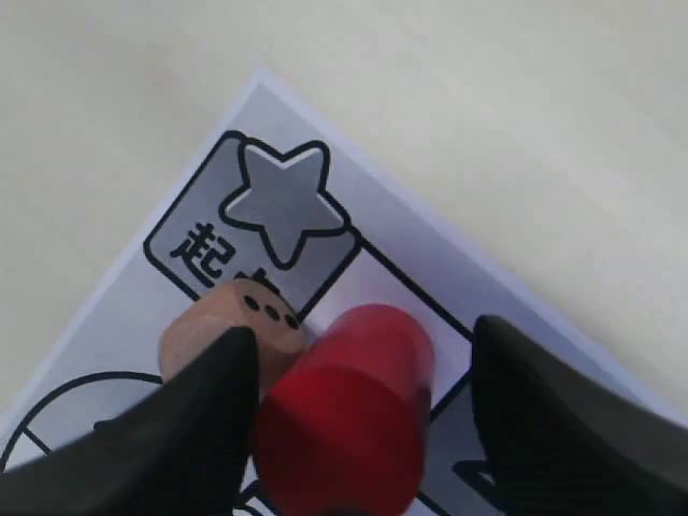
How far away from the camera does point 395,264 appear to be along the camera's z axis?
15.2 centimetres

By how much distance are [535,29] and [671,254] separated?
0.224 feet

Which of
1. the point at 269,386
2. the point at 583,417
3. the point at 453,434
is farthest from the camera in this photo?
the point at 453,434

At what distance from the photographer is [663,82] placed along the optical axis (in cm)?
13.6

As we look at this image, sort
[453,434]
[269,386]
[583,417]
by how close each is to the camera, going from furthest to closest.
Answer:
1. [453,434]
2. [269,386]
3. [583,417]

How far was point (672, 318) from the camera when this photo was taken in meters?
0.139

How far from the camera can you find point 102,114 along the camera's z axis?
0.542ft

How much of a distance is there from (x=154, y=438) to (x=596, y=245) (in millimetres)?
118

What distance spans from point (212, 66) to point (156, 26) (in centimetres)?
2.1

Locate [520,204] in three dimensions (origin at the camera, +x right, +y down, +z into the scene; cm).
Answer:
(4.8, -0.9, 14.4)

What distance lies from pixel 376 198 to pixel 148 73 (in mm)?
79

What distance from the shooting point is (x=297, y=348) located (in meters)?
0.144

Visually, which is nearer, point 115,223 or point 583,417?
point 583,417

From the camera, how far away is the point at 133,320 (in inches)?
6.67

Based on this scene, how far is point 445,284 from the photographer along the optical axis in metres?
0.150

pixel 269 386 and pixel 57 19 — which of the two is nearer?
pixel 269 386

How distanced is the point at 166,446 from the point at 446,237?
0.323 ft

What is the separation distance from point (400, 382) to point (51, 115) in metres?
0.138

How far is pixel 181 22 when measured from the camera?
15.8 centimetres

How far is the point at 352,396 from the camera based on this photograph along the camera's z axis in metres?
0.100

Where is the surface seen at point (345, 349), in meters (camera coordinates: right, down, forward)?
(0.001, 0.024, 0.112)

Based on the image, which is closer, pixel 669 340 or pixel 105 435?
pixel 105 435

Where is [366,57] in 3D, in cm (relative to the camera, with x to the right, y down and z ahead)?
(0.7, -5.0, 14.9)
